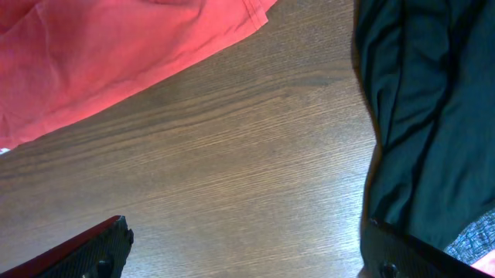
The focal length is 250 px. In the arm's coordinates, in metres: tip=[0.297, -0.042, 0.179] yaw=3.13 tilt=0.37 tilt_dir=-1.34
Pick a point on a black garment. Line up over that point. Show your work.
Black garment: pixel (425, 38)
Going straight down, the gripper lands at: (262, 157)
Gap right in the picture ≈ 0.156 m
Gap up in the picture ≈ 0.120 m
Picture right, in the arm's axes = (cos(yaw), sin(yaw)) = (cos(3.13), sin(3.13)) = (-1.000, 0.012)
Picture up, in the arm's axes = (-sin(yaw), cos(yaw)) = (-0.012, -1.000)
Move = gap right × picture right + gap up × picture up = 0.156 × (-1.000, 0.012) + 0.120 × (-0.012, -1.000) = (-0.157, -0.118) m
Goal = tip + move = (0.297, -0.042) + (-0.157, -0.118) = (0.140, -0.160) m
Distance to move = √((-0.157)² + (-0.118)²) = 0.196 m
Lined up before the move (within 0.02 m)? 0.196 ≥ 0.02, so no
